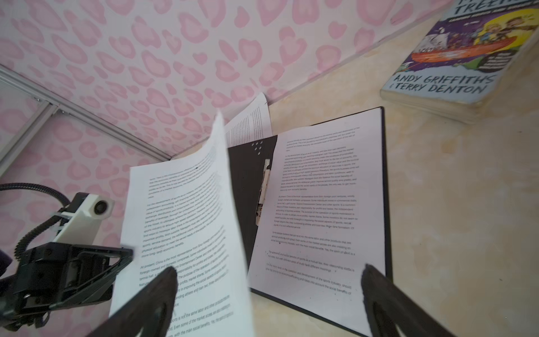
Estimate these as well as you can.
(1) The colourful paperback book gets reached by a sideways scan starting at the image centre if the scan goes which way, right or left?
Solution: right
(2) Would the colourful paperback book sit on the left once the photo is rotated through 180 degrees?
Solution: yes
